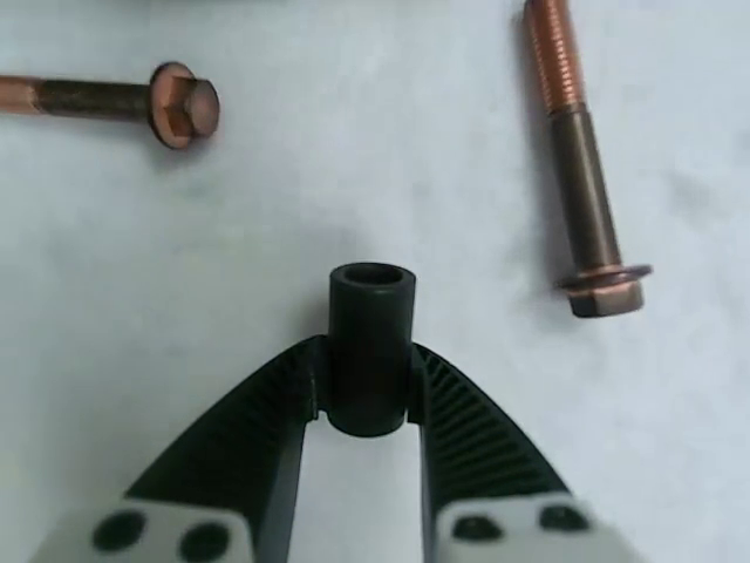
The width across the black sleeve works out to 2.0 cm.
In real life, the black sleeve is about 4.1 cm long.
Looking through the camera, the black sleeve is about 11.7 cm away.
